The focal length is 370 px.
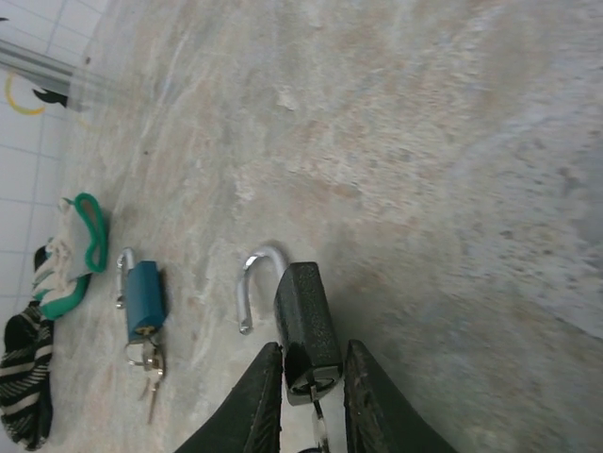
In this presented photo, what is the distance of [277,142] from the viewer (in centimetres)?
14.6

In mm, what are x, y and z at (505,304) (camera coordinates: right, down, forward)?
(42, 16, 77)

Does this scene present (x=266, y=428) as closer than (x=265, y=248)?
Yes

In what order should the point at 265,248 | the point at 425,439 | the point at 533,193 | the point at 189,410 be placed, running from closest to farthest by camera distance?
the point at 425,439 < the point at 533,193 < the point at 265,248 < the point at 189,410

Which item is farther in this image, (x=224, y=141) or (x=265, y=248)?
(x=224, y=141)

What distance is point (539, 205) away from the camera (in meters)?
0.074

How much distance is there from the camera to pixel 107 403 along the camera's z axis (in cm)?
25.9

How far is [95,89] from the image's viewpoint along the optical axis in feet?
1.484

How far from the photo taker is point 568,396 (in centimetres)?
6.7

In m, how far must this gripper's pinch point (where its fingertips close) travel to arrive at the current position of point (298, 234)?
0.047

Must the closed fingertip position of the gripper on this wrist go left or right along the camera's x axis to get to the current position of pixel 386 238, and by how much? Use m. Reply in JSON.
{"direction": "right", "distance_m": 0.020}

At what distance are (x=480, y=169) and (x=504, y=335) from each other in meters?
0.037

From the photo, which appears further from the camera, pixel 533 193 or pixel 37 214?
pixel 37 214

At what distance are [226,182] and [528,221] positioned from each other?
0.129 meters

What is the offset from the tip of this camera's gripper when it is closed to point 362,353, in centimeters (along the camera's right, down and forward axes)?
(1.1, -0.6, -1.3)

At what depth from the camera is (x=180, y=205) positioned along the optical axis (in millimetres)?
208

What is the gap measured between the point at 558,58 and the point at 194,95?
186mm

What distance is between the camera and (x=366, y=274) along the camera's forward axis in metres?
0.105

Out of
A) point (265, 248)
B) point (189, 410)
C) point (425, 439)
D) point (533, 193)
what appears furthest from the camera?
point (189, 410)

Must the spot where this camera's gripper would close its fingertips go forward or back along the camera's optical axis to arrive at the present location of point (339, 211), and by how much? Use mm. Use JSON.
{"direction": "forward", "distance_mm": 21}

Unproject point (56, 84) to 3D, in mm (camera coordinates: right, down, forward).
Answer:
(-451, -257, 659)

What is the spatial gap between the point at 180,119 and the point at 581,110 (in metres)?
0.207

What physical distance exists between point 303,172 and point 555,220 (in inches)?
3.13

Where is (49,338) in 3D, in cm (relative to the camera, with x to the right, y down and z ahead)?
(-30.6, 13.3, 43.6)

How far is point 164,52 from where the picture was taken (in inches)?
10.52

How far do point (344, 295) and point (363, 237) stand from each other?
1.8 centimetres

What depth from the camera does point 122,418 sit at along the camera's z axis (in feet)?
0.770
